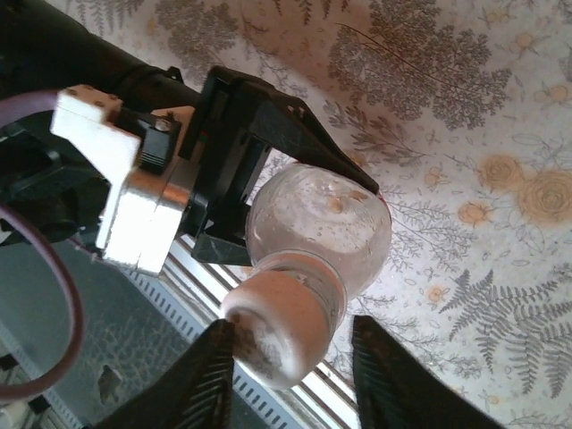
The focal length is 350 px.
Which object, point x=46, y=319 or the cap, has more distance to the camera? Write "not visible" for anything that's not in the picture.

point x=46, y=319

From where the camera stands, is point x=544, y=366 or point x=110, y=323 closer?

point x=544, y=366

Point x=264, y=374: less than 200 millimeters from camera? Yes or no?

yes

